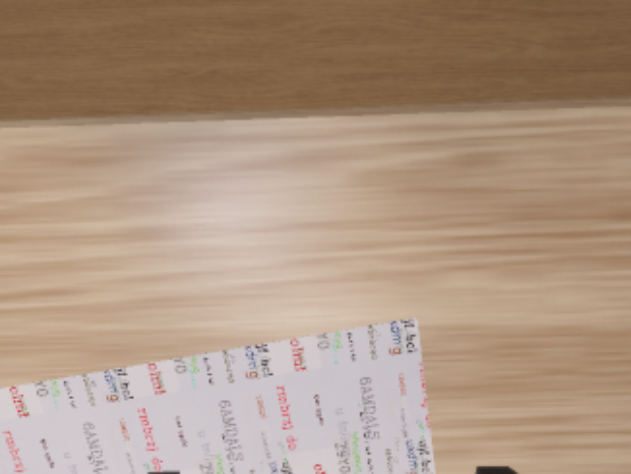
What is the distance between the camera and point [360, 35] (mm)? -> 1046mm
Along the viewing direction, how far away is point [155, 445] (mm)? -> 229mm
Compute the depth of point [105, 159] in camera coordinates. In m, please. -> 0.207m
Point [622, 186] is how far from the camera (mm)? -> 219mm
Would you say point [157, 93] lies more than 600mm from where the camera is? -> yes
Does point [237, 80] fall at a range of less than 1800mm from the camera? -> yes
